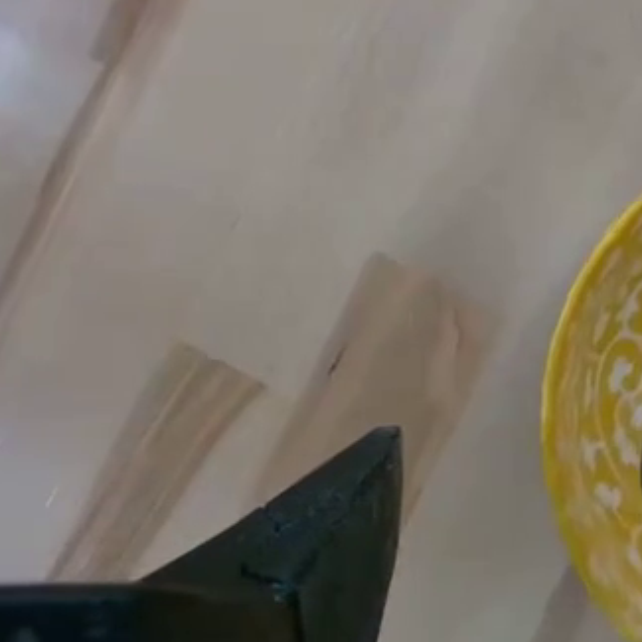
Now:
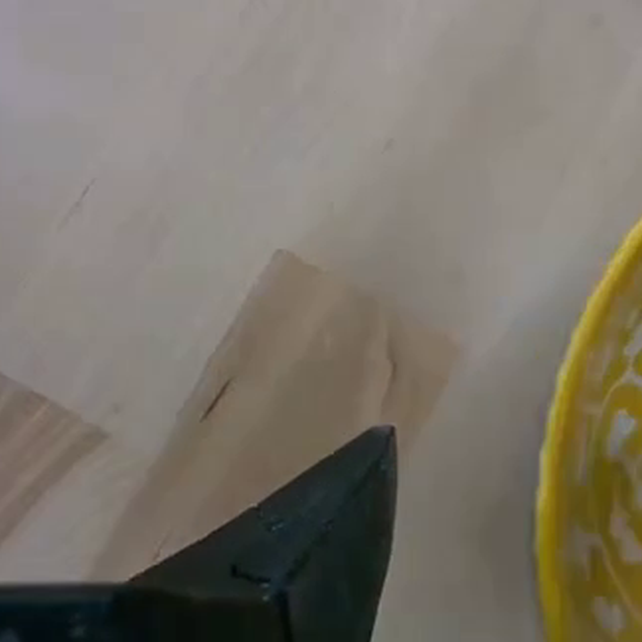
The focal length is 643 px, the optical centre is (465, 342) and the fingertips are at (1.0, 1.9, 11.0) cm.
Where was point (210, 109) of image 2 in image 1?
[320, 146]
